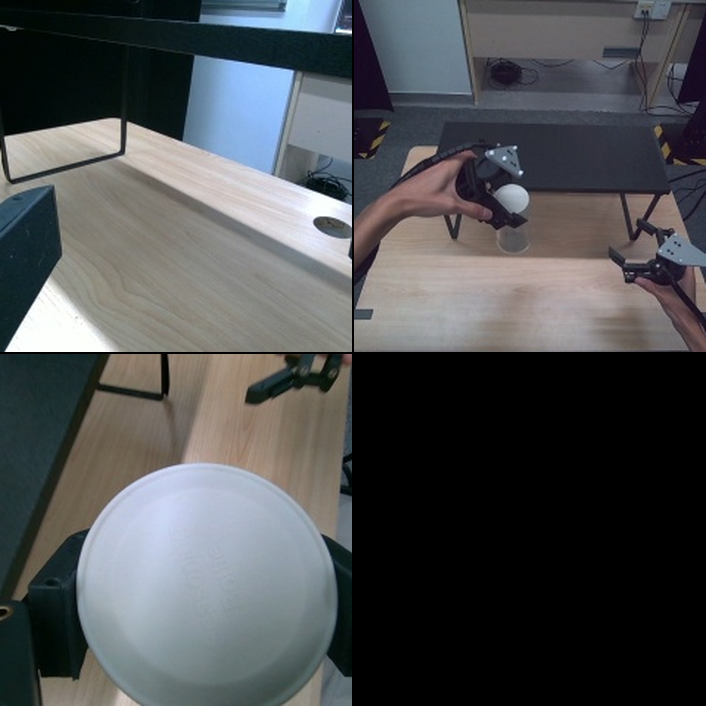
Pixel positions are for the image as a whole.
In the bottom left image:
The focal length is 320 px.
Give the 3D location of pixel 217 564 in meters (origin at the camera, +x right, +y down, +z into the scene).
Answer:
(0.010, 0.009, 0.080)

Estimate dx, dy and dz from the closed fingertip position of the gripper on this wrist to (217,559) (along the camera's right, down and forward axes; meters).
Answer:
(0.007, 0.000, -0.034)

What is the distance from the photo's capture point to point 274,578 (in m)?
0.080

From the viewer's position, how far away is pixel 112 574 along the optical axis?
7.8 centimetres

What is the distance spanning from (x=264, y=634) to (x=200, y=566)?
0.87 inches

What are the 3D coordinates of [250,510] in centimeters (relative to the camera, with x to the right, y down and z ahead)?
(1.9, -0.5, 8.3)

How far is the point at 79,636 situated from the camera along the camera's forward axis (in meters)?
0.078

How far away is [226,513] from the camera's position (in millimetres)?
82

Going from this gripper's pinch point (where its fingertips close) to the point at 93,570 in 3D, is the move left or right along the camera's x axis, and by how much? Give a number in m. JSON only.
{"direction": "left", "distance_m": 0.024}

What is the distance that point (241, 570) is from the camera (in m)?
0.080

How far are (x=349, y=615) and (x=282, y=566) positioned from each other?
1.9 centimetres

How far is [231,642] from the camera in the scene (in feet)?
0.249

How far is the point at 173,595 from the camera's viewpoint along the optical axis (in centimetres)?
7.8

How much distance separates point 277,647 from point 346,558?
3.1 cm

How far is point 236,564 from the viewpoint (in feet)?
0.263

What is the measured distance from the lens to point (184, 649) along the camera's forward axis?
75mm

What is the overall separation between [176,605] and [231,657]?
0.056 ft

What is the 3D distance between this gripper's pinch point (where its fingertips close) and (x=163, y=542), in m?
0.035

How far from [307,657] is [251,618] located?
0.58 inches

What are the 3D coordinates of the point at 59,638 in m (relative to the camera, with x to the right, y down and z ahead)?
(-0.027, 0.025, 0.073)

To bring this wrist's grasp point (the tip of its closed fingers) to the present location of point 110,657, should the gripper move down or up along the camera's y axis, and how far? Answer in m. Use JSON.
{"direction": "down", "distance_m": 0.022}
